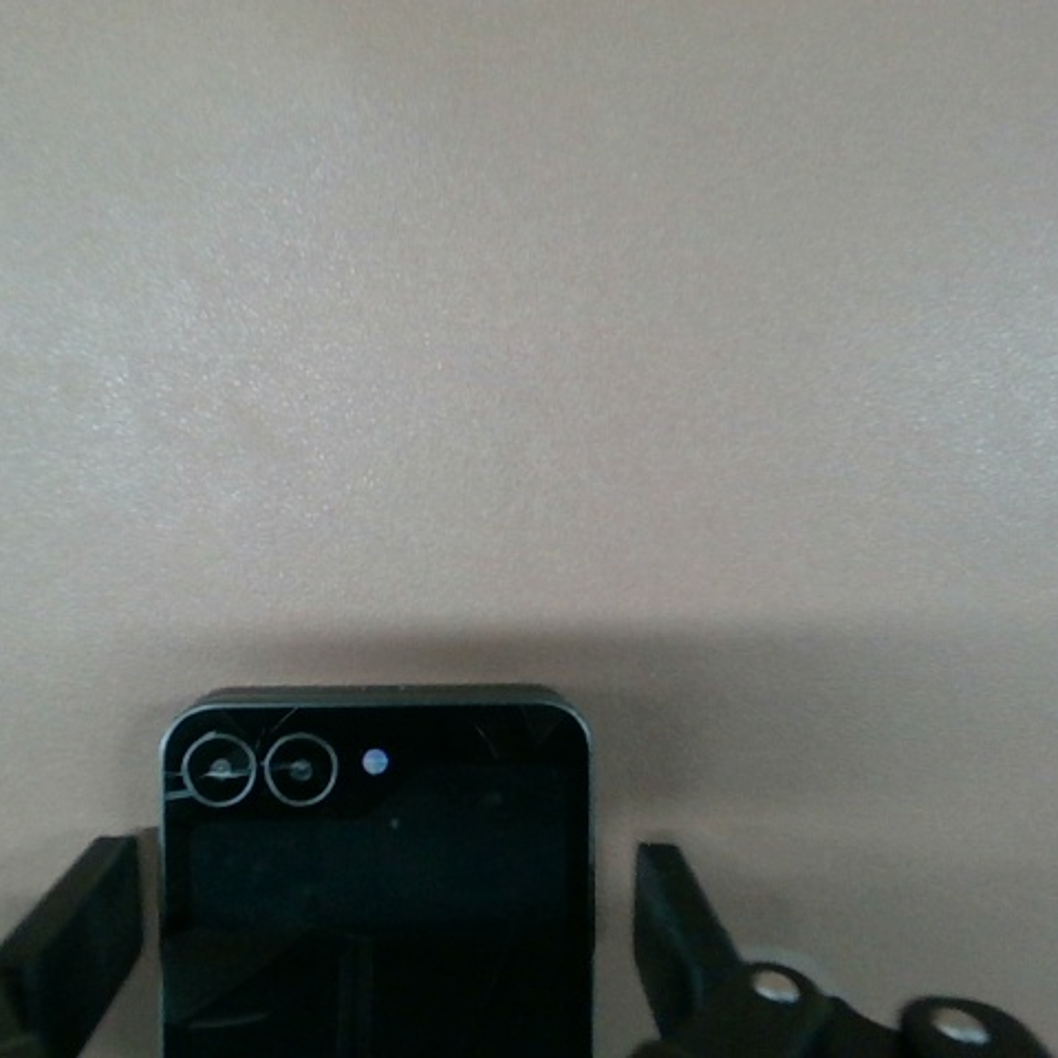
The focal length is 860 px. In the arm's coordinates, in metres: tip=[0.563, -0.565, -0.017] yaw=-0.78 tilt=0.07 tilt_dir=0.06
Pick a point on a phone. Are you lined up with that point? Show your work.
Phone: pixel (380, 847)
Where the gripper would land: (389, 861)
Gap right in the image ≈ -0.001 m
Gap up in the image ≈ 0.013 m
Image right, in the arm's axes = (cos(yaw), sin(yaw)) = (cos(-0.78), sin(-0.78)) = (0.711, -0.703)
Image up, in the arm's axes = (-sin(yaw), cos(yaw)) = (0.703, 0.711)
Move = gap right × image right + gap up × image up = -0.001 × (0.711, -0.703) + 0.013 × (0.703, 0.711) = (0.008, 0.010) m
New position = tip + move = (0.563, -0.565) + (0.008, 0.010) = (0.571, -0.555) m
Distance to move = √(0.008² + 0.010²) = 0.013 m
Lined up (within 0.02 m)? 0.013 < 0.02, so yes
